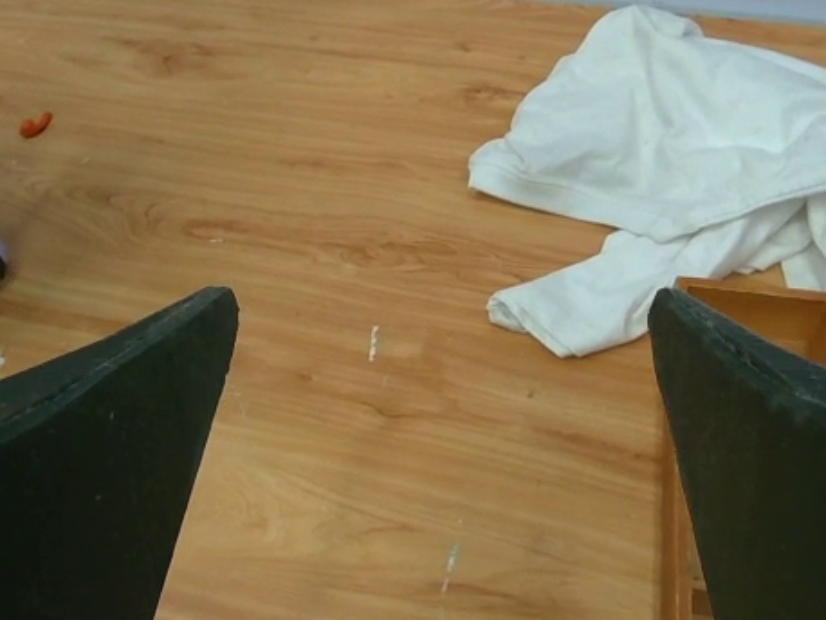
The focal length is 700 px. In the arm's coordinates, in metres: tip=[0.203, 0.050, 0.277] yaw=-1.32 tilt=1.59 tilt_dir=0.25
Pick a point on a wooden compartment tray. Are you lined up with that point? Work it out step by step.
Wooden compartment tray: pixel (794, 319)
Spot straight below the gripper: (485, 606)
Gap right in the picture ≈ 0.189 m
Gap up in the picture ≈ 0.144 m
Picture right, in the arm's axes = (cos(yaw), sin(yaw)) = (cos(-1.32), sin(-1.32)) = (0.248, -0.969)
Picture up, in the arm's axes = (-sin(yaw), cos(yaw)) = (0.969, 0.248)
Move = gap right * picture right + gap up * picture up = 0.189 * (0.248, -0.969) + 0.144 * (0.969, 0.248) = (0.186, -0.147) m
New position = tip + move = (0.203, 0.050) + (0.186, -0.147) = (0.389, -0.097) m
Length of the move = sqrt(0.186^2 + (-0.147)^2) = 0.237 m
Lined up (within 0.02 m)? 0.237 >= 0.02, so no
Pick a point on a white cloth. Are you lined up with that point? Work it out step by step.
White cloth: pixel (731, 157)
Spot straight below the gripper: (485, 606)
Gap right in the picture ≈ 0.175 m
Gap up in the picture ≈ 0.262 m
Picture right, in the arm's axes = (cos(yaw), sin(yaw)) = (cos(-1.32), sin(-1.32)) = (0.248, -0.969)
Picture up, in the arm's axes = (-sin(yaw), cos(yaw)) = (0.969, 0.248)
Move = gap right * picture right + gap up * picture up = 0.175 * (0.248, -0.969) + 0.262 * (0.969, 0.248) = (0.297, -0.105) m
New position = tip + move = (0.203, 0.050) + (0.297, -0.105) = (0.500, -0.055) m
Length of the move = sqrt(0.297^2 + (-0.105)^2) = 0.315 m
Lined up (within 0.02 m)? 0.315 >= 0.02, so no
